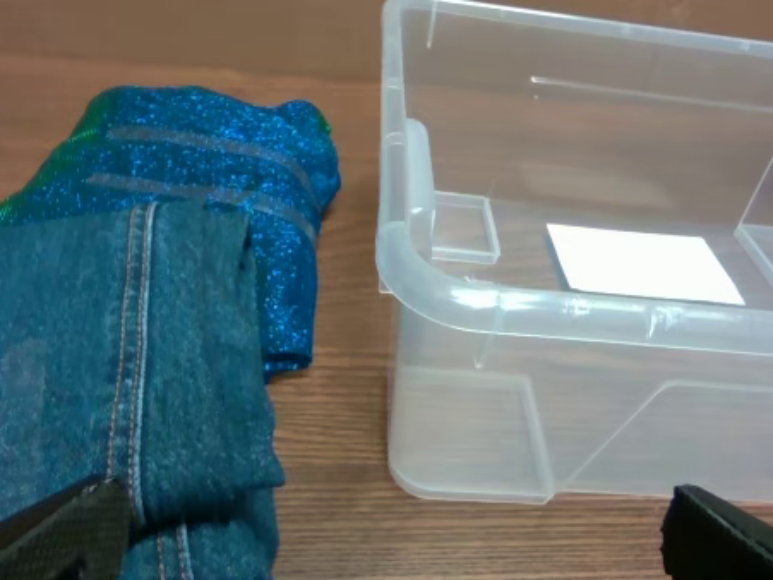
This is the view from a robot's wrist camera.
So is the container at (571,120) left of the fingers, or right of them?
Right.
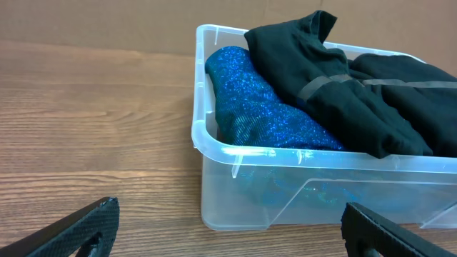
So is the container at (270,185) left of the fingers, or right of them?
Right.
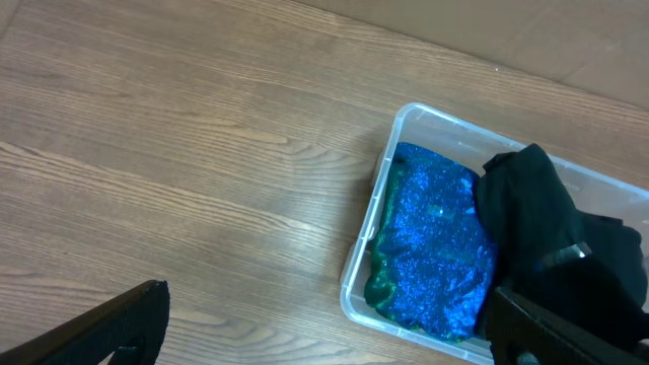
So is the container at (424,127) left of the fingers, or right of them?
Right.
